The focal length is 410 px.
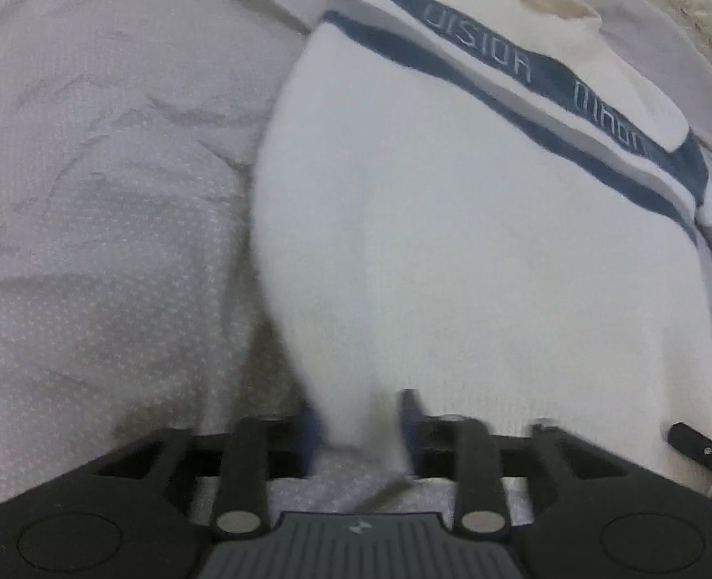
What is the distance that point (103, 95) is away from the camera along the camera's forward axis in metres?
0.24

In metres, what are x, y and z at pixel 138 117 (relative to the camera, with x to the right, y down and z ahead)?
(-0.155, -0.124, 0.249)

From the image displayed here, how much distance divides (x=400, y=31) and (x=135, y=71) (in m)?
0.23

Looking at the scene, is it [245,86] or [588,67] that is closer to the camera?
[245,86]

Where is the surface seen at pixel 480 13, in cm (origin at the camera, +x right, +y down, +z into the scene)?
(15.3, -34.6, 41.6)

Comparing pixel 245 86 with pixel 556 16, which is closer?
pixel 245 86

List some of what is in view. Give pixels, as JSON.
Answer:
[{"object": "white sweater", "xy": [474, 259]}, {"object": "grey bedsheet", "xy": [85, 203]}]

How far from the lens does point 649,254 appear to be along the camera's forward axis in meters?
0.34

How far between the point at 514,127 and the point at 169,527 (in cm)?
37.4

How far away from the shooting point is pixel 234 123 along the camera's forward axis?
272 millimetres

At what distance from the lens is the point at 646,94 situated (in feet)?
1.60

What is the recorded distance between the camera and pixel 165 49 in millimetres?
274

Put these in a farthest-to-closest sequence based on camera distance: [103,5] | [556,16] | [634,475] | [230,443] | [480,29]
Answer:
[556,16]
[480,29]
[103,5]
[230,443]
[634,475]

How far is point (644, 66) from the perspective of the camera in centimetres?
56.4

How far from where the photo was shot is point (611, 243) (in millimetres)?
322

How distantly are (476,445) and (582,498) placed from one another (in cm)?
3.1

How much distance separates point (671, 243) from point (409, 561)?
1.525 feet

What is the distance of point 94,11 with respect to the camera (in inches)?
10.09
